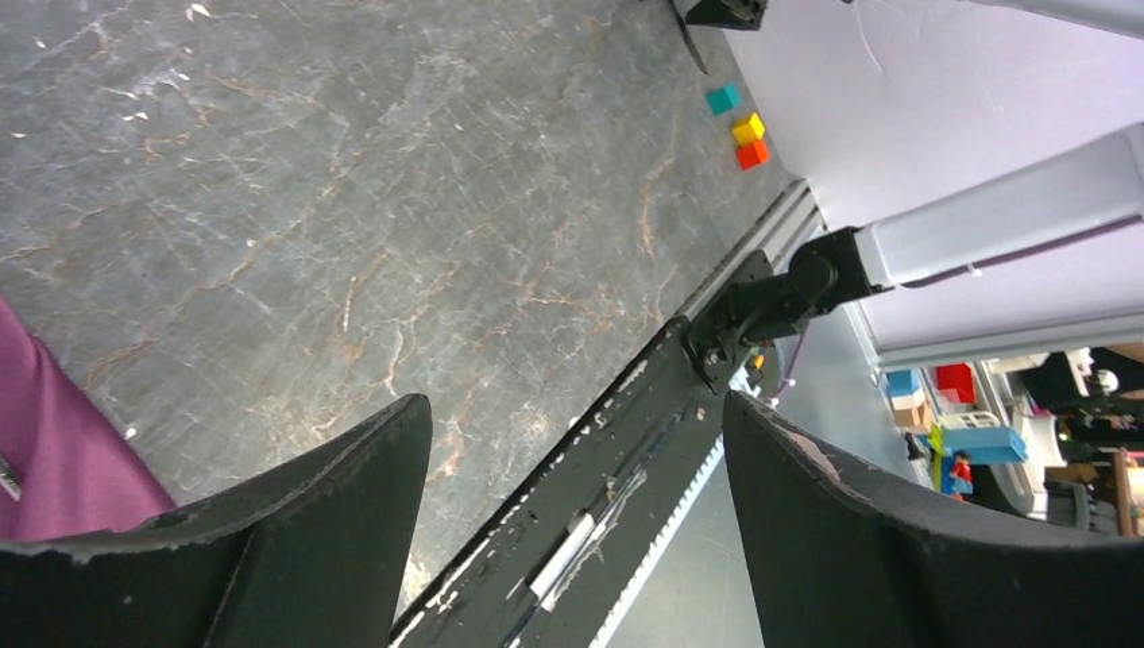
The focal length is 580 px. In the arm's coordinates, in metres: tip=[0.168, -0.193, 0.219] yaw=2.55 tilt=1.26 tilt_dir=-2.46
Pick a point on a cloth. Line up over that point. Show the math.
Cloth: pixel (89, 486)
Spot straight below the gripper: (306, 444)
Offset right in the image ≈ -0.086 m
Offset up in the image ≈ -0.021 m
Image right, in the arm's axes = (cos(yaw), sin(yaw)) = (cos(2.55), sin(2.55)) = (-0.830, 0.558)
Image up, in the arm's axes = (-sin(yaw), cos(yaw)) = (-0.558, -0.830)
Move = offset right · image right + offset up · image up = -0.086 · (-0.830, 0.558) + (-0.021) · (-0.558, -0.830) = (0.083, -0.031) m
Goal = tip + move = (0.168, -0.193) + (0.083, -0.031) = (0.251, -0.224) m
Length of the move = √(0.083² + (-0.031)²) = 0.089 m
Already lined up (within 0.02 m)? 0.089 ≥ 0.02, so no
